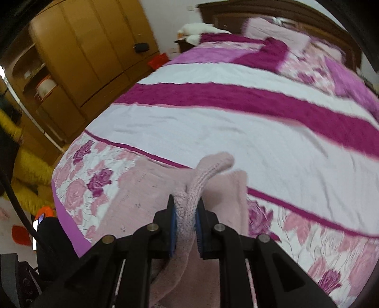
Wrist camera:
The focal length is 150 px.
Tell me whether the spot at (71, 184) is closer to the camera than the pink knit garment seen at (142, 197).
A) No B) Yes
A) No
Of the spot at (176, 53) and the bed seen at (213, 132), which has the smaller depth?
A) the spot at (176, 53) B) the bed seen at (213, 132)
B) the bed seen at (213, 132)
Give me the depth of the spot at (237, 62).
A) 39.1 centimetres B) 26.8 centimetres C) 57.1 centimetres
C) 57.1 centimetres
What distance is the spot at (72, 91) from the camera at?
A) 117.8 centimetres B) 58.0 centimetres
A) 117.8 centimetres
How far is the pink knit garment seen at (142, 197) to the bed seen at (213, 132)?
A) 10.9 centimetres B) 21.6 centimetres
B) 21.6 centimetres
